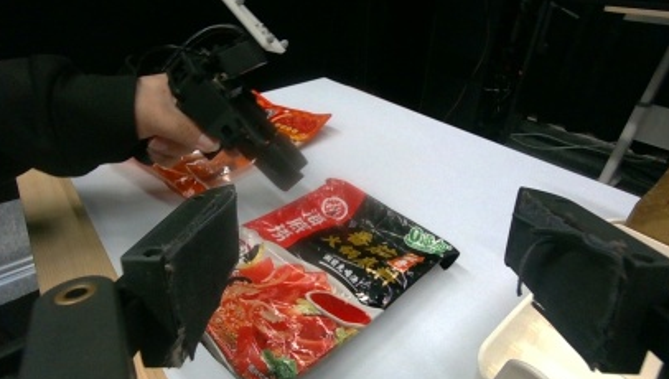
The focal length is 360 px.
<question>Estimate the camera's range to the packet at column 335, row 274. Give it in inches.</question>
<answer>11.2 in</answer>
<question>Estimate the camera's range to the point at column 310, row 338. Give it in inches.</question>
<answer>9.2 in</answer>
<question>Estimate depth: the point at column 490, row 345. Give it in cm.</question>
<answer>20.5 cm</answer>
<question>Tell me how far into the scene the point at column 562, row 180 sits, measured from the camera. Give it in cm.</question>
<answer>45.0 cm</answer>
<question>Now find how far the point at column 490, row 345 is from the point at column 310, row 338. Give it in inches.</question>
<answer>4.3 in</answer>
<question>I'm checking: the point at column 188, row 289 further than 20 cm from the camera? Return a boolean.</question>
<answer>false</answer>
